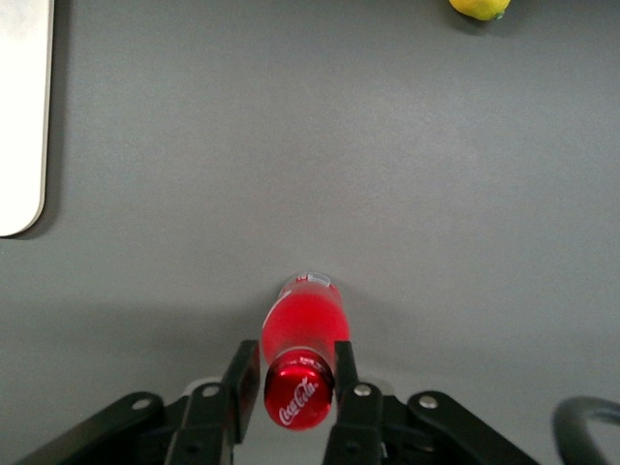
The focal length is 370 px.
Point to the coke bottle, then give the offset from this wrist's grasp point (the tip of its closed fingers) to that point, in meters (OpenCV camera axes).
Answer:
(302, 320), offset (0.004, -0.008, 0.038)

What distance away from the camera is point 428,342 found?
327 mm

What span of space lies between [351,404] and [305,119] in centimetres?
26.3

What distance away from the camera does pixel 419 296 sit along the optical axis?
1.069 feet

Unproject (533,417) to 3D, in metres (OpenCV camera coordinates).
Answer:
(0.194, 0.164, 0.329)

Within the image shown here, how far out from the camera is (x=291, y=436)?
32.7cm

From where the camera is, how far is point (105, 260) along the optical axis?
0.324 meters

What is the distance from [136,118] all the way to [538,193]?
0.356m

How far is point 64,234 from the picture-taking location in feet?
1.060

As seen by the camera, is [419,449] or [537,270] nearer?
[419,449]

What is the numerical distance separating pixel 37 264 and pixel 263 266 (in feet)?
0.650

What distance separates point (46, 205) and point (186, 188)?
124mm

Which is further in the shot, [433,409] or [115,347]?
[115,347]

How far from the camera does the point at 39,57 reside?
31.8cm

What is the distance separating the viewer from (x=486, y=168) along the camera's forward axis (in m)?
0.324

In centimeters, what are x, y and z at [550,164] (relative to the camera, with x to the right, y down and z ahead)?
(20.7, -6.0, 32.4)

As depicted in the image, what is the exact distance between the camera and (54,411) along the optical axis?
32.6cm

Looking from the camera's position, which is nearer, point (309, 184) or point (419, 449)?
point (419, 449)
